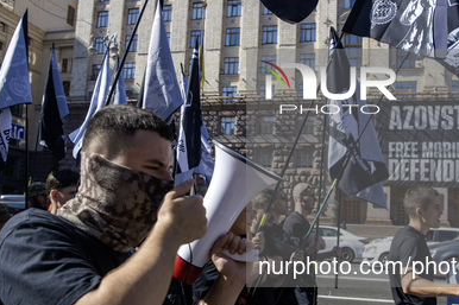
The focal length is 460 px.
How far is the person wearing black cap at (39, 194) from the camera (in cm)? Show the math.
Edge pixels: (38, 181), (38, 208)
Actual size ≈ 31.7 cm
Size in pixels = 208 - 181 = 27 px
Distance from the camera = focal length × actual size / size in pixels = 460 × 31.7 / 27 = 540.1 cm
